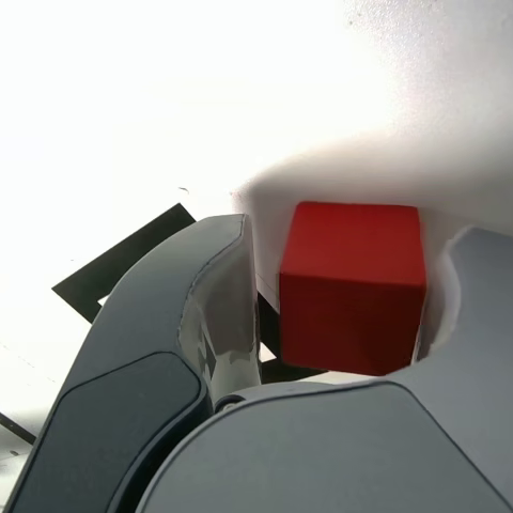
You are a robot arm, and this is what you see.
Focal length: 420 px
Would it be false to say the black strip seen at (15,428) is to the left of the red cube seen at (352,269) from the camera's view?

no

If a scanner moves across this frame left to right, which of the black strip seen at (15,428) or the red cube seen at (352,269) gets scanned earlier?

the black strip

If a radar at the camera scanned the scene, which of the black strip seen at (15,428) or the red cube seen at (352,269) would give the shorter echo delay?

the red cube

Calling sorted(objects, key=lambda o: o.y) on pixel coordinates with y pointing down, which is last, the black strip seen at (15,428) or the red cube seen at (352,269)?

the black strip

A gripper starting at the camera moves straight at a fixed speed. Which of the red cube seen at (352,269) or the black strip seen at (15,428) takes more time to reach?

the black strip

